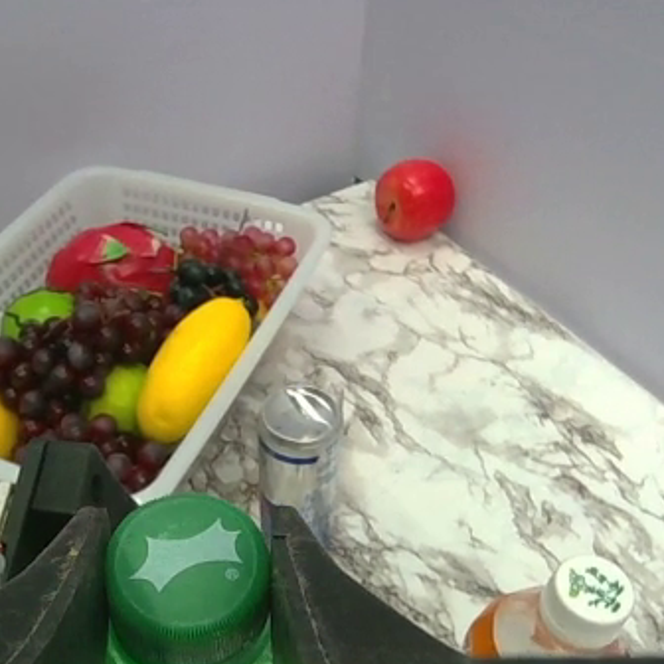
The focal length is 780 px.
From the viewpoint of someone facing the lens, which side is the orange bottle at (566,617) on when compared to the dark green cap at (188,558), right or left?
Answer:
Left
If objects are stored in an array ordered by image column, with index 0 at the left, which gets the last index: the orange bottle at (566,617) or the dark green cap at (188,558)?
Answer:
The orange bottle
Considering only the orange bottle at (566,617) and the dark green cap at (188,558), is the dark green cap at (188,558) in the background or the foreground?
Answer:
The foreground
